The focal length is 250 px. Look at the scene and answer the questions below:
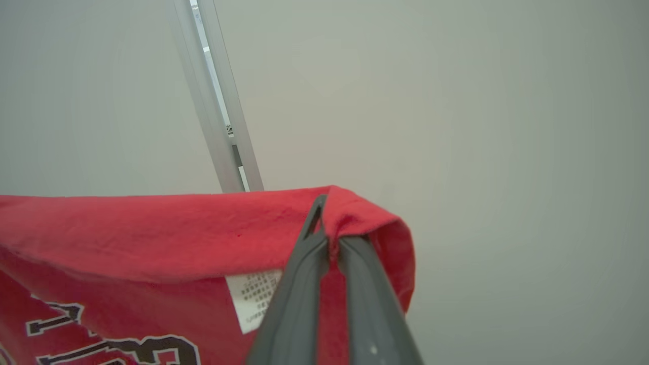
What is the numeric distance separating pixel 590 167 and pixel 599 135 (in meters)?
0.051

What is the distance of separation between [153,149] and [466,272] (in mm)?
638

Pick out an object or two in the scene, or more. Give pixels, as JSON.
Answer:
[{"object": "white care label", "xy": [253, 296]}, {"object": "garment", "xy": [152, 233]}]

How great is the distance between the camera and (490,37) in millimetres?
363

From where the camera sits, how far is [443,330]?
1.595ft

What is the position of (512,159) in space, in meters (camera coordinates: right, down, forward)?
(0.301, -0.035, 0.395)

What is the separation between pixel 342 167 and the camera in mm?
437

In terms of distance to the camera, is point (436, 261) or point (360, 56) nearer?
point (360, 56)

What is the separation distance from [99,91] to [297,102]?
408 millimetres

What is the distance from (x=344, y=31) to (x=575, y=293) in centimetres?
61.2

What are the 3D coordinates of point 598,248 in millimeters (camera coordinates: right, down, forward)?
(471, 115, 408)

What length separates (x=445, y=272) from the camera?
455 millimetres

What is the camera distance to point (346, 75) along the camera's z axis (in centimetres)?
40.6

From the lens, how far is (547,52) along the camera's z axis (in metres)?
0.355

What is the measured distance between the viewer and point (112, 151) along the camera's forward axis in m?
0.501

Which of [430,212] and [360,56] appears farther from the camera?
[430,212]

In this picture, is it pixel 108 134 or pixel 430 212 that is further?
pixel 108 134

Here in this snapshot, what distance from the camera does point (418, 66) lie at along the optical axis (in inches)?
15.23
